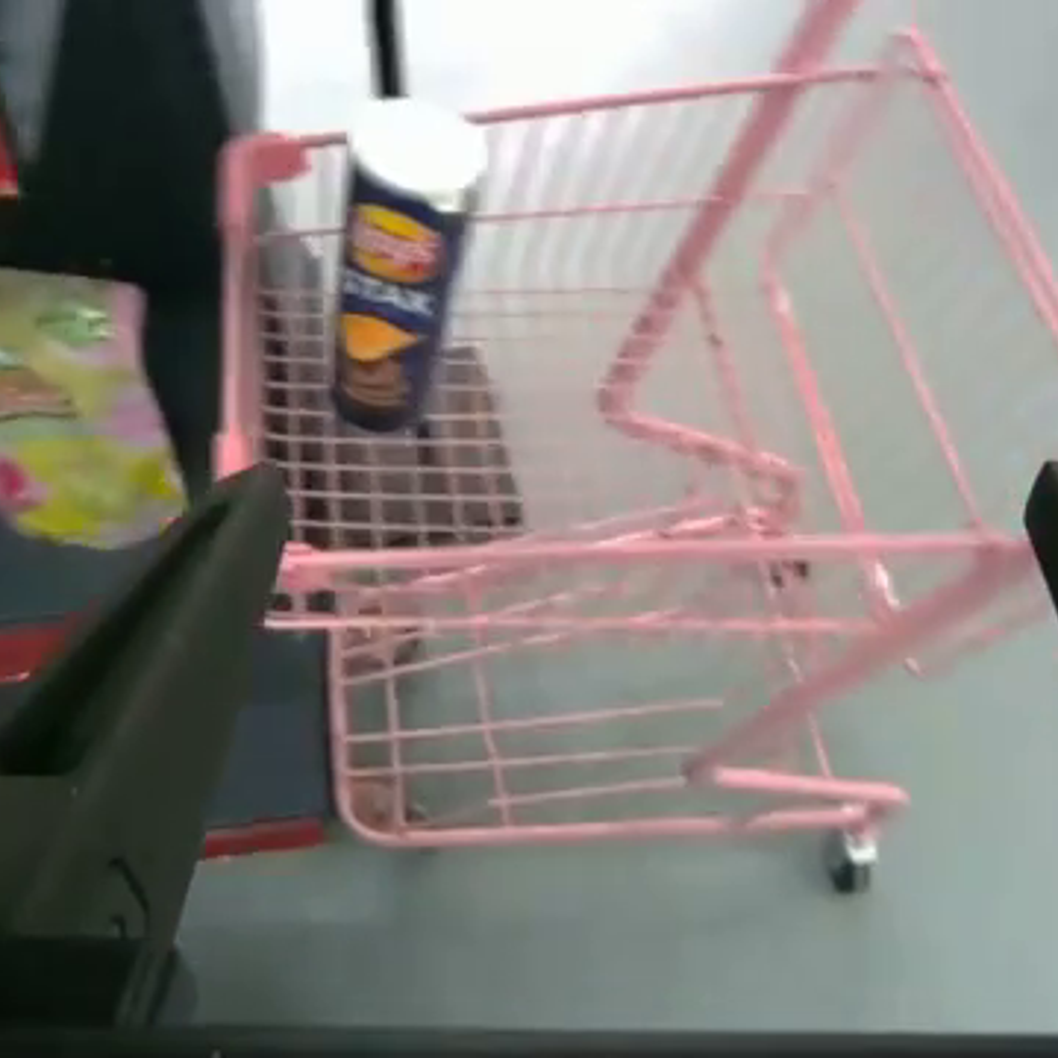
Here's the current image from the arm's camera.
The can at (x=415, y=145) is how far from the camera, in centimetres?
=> 47.5 cm from the camera.
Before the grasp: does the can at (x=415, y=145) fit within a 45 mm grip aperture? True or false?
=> False
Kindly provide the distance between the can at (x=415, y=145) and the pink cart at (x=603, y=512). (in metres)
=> My estimate is 0.911 m.
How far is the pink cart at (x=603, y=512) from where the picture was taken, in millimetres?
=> 1363 mm from the camera.
